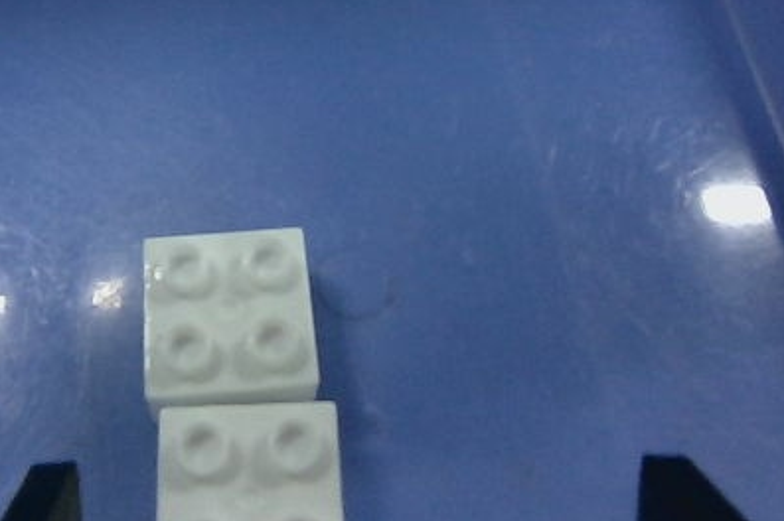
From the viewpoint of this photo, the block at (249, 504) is 168 millimetres away.
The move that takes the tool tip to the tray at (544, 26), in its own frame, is 59 millimetres to the right, 84 millimetres up and 103 millimetres forward.
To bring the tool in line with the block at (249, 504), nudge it left.
